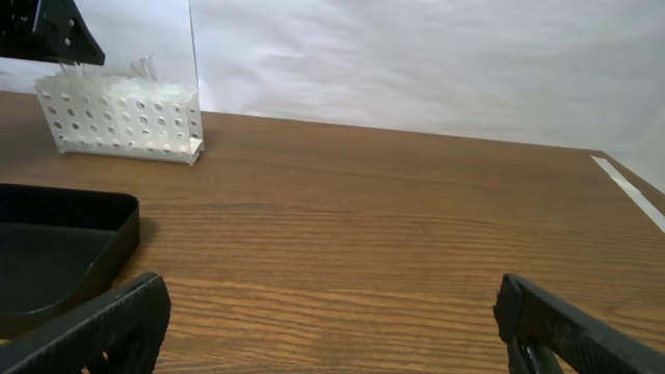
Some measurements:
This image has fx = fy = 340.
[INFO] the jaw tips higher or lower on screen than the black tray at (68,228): Lower
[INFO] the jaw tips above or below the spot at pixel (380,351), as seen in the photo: Above
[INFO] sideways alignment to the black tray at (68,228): Left: 26.6 centimetres
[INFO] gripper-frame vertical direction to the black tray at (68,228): Down
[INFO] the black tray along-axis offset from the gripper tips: 20.0 centimetres
